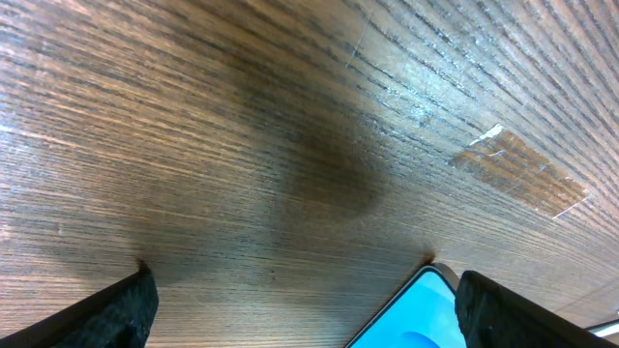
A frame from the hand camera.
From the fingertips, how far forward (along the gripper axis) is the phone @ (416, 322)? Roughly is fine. 25 millimetres
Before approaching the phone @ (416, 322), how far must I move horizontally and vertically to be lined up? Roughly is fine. Right 48 millimetres and down 48 millimetres
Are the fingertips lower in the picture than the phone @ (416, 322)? No
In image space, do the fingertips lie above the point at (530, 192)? No
